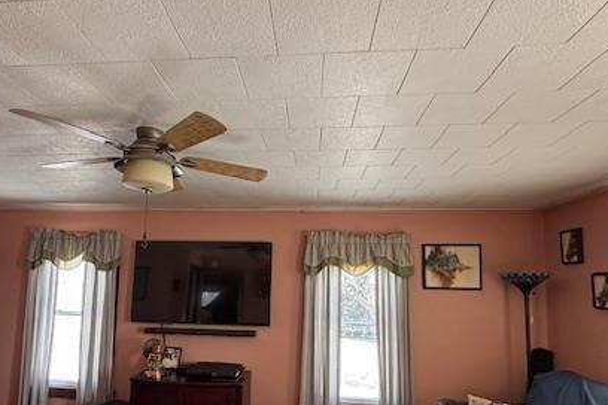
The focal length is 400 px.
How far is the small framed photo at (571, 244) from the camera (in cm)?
346.1
